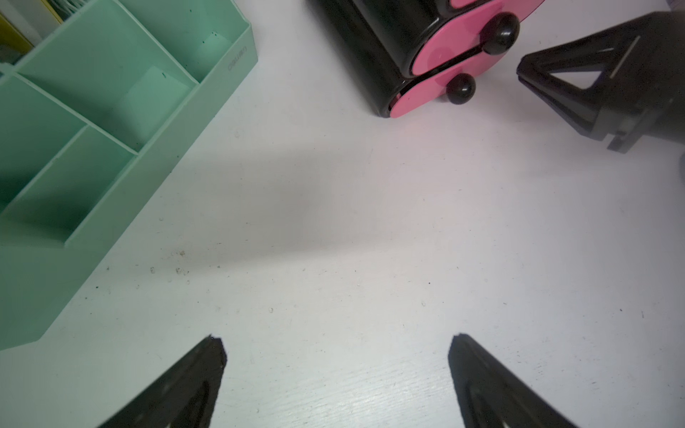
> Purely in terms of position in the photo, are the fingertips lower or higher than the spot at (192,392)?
higher
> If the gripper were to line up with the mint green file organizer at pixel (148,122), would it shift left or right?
left
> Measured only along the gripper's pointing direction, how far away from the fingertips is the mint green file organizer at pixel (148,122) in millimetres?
174 millimetres
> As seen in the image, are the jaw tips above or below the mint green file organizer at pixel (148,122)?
below
